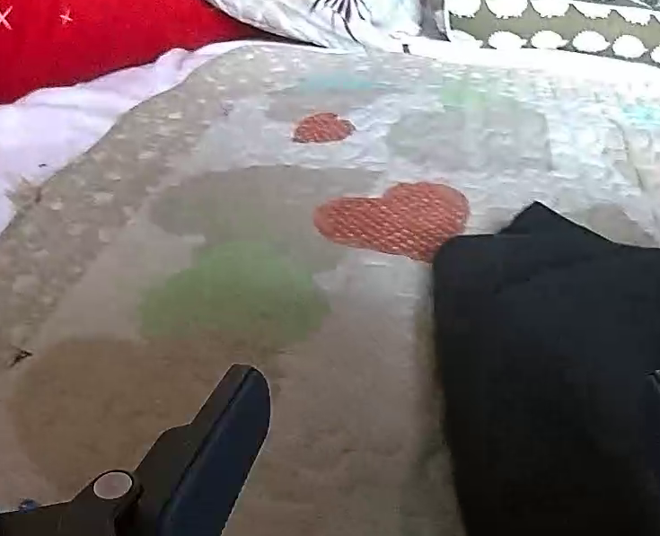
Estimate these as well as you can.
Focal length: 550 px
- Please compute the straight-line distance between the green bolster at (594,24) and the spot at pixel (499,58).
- 12.3 cm
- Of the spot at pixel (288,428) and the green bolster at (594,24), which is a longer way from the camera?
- the green bolster at (594,24)
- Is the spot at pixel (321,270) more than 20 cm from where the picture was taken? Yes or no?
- yes
